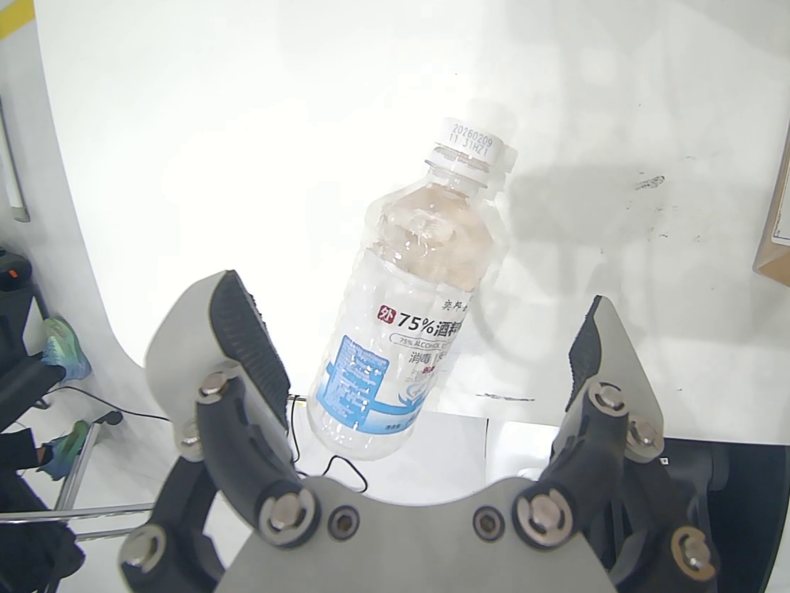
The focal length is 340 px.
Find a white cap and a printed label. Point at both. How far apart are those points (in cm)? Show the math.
White cap: pixel (465, 150), depth ≈ 17.0 cm
Printed label: pixel (398, 325), depth ≈ 15.4 cm
Gap across the image ≈ 9.2 cm
Depth gap = 17.0 - 15.4 = 1.6 cm
Straight-line distance = √(gap across the image² + depth gap²) = √(9.2² + 1.6²) = 9.3 cm
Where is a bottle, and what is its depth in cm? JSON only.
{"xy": [418, 239], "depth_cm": 15.3}
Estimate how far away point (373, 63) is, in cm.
18.2
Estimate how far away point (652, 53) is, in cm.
14.8
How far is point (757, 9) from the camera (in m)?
0.133
